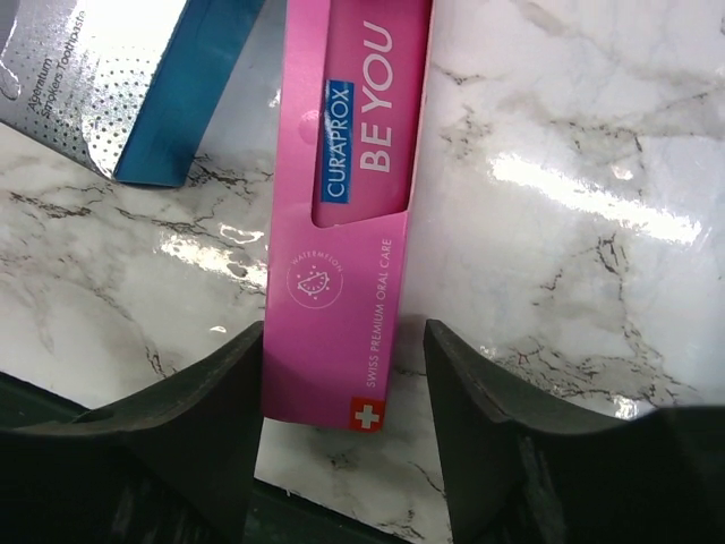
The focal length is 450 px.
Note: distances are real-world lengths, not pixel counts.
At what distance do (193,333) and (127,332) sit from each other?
0.025 meters

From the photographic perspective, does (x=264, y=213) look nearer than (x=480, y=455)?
No

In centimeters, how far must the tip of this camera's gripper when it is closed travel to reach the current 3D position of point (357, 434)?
4.0

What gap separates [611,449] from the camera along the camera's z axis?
0.043 m

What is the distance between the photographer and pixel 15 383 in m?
0.169

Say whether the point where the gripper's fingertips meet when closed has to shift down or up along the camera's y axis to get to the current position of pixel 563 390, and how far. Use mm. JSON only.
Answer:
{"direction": "down", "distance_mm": 20}

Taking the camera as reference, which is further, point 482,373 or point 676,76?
point 676,76

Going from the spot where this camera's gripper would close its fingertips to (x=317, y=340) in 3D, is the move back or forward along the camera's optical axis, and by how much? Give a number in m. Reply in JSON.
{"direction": "back", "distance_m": 0.028}

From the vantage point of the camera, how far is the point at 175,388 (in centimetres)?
9.1

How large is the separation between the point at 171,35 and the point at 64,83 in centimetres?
3.0

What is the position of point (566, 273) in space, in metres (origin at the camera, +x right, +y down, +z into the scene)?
(0.066, 0.000, 0.146)

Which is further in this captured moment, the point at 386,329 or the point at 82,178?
the point at 82,178

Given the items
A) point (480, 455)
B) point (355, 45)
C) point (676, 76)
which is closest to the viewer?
point (480, 455)

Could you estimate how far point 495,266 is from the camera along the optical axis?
0.148 metres

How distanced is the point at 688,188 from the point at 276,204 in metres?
0.128

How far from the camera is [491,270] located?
0.148 metres

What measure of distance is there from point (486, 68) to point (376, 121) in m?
0.050

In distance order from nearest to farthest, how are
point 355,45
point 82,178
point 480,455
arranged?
point 480,455 < point 355,45 < point 82,178

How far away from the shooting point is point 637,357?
0.484 feet

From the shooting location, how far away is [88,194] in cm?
15.6

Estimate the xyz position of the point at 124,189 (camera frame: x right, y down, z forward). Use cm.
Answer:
(-8.5, -3.0, 15.5)

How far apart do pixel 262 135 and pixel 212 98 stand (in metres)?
0.019

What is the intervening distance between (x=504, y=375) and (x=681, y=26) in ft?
0.403

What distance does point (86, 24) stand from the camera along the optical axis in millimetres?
109

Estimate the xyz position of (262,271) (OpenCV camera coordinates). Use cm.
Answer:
(-3.6, -0.1, 15.5)

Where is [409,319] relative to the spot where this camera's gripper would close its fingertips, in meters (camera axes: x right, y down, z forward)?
(0.021, -0.004, 0.003)

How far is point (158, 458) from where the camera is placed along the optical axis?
68 mm
